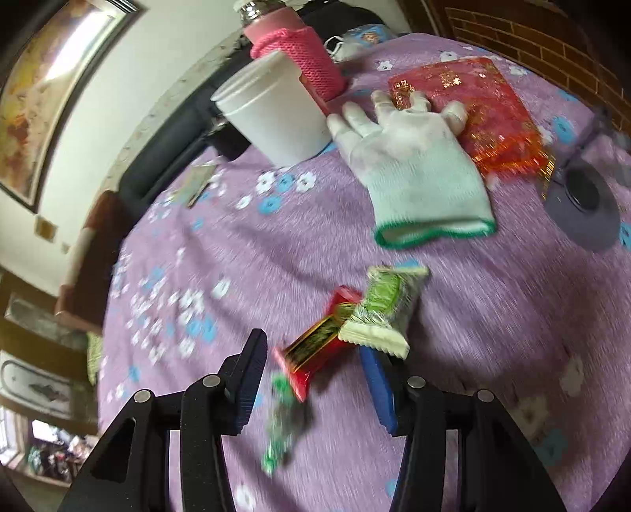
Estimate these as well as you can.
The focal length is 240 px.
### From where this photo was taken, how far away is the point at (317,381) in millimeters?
Roughly 134 millimeters

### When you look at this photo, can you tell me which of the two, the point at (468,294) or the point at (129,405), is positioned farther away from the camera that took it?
The point at (468,294)

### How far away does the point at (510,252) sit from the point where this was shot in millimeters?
Roughly 101 millimeters

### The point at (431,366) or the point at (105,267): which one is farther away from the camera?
The point at (105,267)

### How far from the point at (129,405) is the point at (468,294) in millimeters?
Roughly 157 millimeters

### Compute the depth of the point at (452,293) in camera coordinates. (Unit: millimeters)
Roughly 113 millimeters

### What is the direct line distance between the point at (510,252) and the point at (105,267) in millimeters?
Roughly 1639 millimeters

